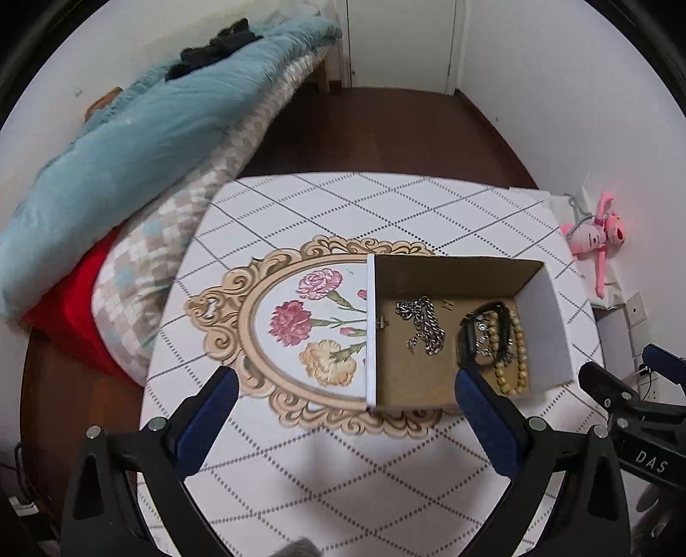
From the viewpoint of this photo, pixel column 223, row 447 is 7.8 inches away.
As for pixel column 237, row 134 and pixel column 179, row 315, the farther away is pixel column 237, row 134.
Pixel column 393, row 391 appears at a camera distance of 8.7 inches.
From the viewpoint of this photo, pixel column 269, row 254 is 11.9 inches away.
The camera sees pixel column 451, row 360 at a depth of 9.1 inches.
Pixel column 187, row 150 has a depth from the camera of 13.4 inches.
